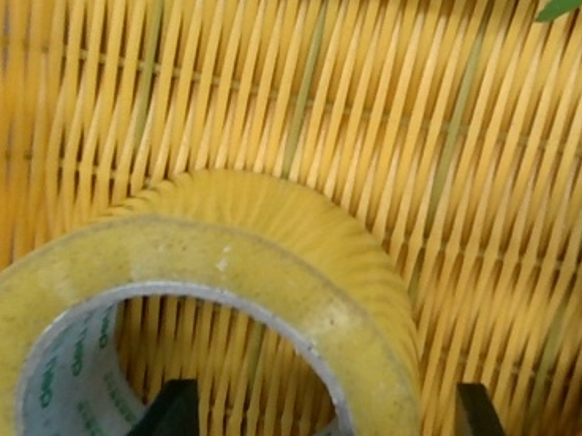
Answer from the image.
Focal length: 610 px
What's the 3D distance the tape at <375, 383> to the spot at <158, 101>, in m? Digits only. 0.101
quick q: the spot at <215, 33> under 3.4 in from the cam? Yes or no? No
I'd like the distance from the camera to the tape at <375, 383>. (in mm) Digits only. 135
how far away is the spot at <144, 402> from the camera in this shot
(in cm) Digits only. 21.1
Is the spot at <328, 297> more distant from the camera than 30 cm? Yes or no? No
